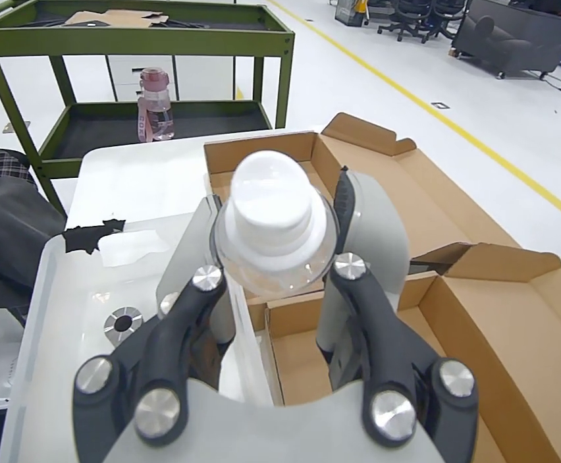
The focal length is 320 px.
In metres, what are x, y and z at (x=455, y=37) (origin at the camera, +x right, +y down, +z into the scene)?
(1.873, -2.064, 3.030)

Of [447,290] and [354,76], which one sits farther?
[354,76]

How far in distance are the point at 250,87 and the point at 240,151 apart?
1997 millimetres

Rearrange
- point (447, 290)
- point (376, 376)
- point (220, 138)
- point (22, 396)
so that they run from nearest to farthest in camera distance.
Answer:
1. point (376, 376)
2. point (22, 396)
3. point (447, 290)
4. point (220, 138)

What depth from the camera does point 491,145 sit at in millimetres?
1878

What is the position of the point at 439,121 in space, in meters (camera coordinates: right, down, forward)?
(1.101, -0.763, 2.070)

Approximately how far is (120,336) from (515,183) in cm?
196.7

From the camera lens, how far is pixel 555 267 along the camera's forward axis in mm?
452

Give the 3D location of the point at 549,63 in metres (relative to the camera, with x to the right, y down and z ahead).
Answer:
(2.570, -1.584, 2.628)

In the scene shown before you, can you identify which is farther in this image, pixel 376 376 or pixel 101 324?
pixel 101 324

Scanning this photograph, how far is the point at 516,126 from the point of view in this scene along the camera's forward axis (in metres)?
2.08

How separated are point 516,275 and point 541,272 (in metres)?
0.06

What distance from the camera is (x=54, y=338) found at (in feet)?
1.24

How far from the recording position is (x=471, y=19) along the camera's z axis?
278.6cm

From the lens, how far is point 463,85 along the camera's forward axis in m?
2.56

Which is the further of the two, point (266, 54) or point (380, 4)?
point (380, 4)

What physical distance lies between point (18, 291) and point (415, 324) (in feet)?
2.15

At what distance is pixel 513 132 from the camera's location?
201.3 cm

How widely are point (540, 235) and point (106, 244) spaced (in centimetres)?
170.6

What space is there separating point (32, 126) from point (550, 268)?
7.642 ft

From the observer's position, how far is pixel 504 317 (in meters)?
0.36

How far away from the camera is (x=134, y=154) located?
61.8cm

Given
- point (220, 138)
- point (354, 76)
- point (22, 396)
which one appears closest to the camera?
point (22, 396)
